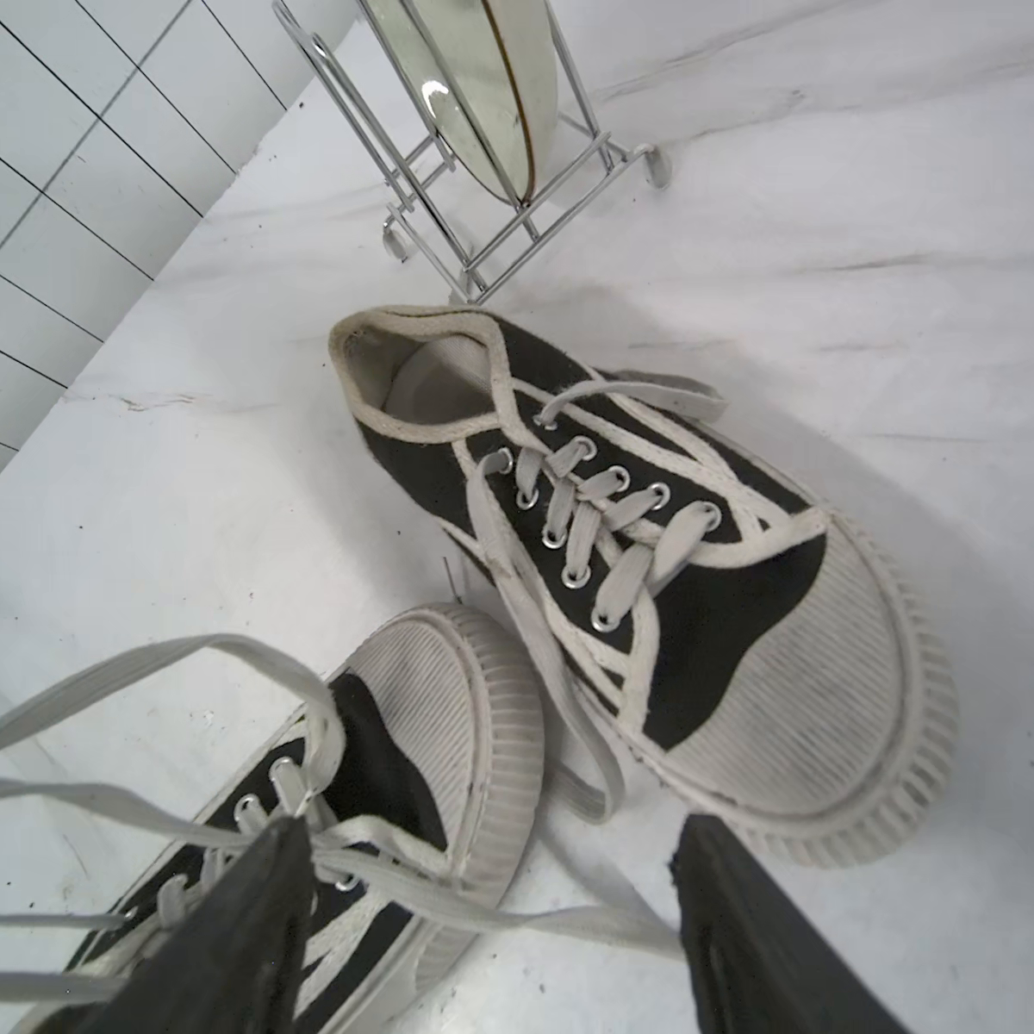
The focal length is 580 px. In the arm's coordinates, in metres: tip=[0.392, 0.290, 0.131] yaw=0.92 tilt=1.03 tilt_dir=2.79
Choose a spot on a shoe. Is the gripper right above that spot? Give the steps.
Shoe: at (732, 622)
Going straight down, the gripper lands at: (653, 853)
Offset right in the picture ≈ 0.037 m
Offset up in the picture ≈ 0.053 m
Picture right, in the arm's axes = (cos(yaw), sin(yaw)) = (cos(0.92), sin(0.92)) = (0.606, 0.796)
Picture up, in the arm's axes = (-sin(yaw), cos(yaw)) = (-0.796, 0.606)
Move = offset right × picture right + offset up × picture up = 0.037 × (0.606, 0.796) + 0.053 × (-0.796, 0.606) = (-0.020, 0.062) m
New position = tip + move = (0.392, 0.290) + (-0.020, 0.062) = (0.372, 0.352) m
Length of the move = √((-0.020)² + 0.062²) = 0.065 m
Lined up (within 0.02 m)? 0.065 ≥ 0.02, so no
